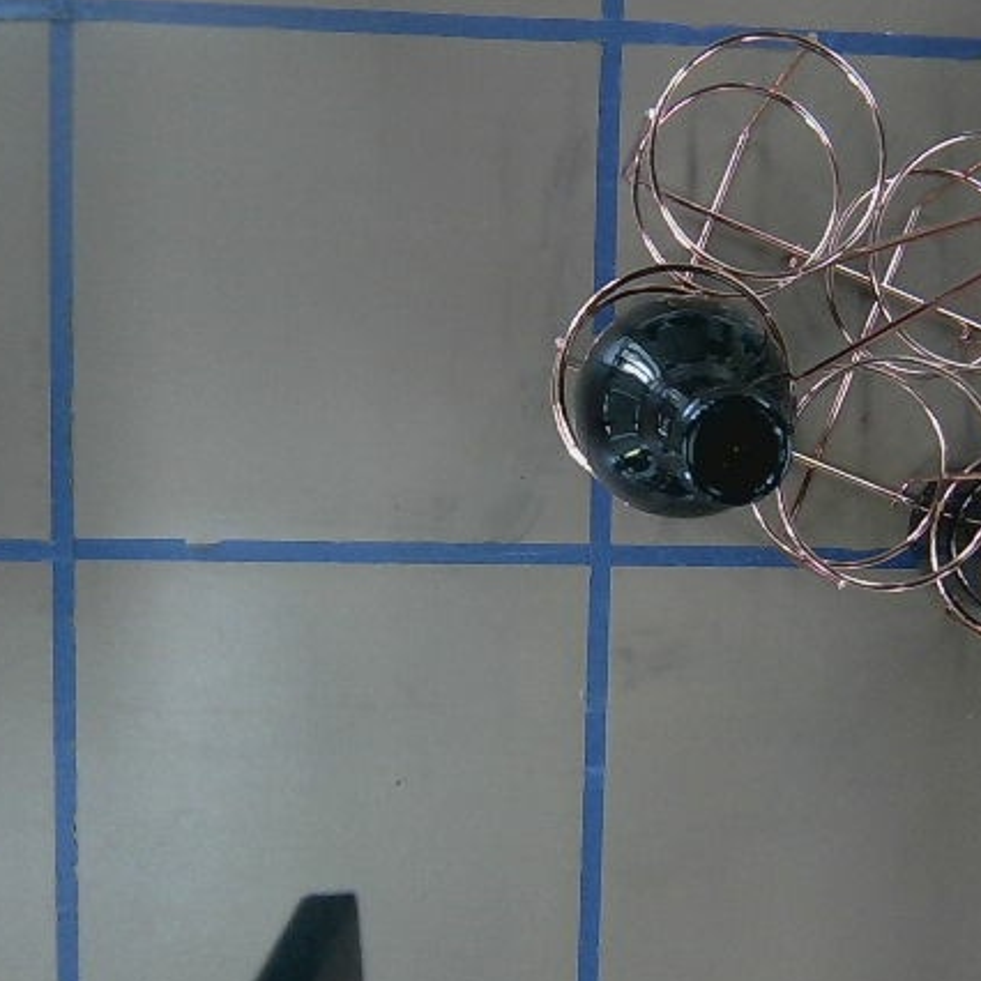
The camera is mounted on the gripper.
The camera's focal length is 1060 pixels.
Suppose you drive the end effector forward by 0.06 metres. Would you still come up short of the bottle mouths at column 696, row 438? Write 1 for yes and 0 for no. 1
How far is the bottle mouths at column 696, row 438 laterally from where the fingertips are, in m? 0.010 metres right, roughly.
To get the bottle mouths at column 696, row 438 straight ahead of the gripper, up or down in its camera view? Move the hand up.
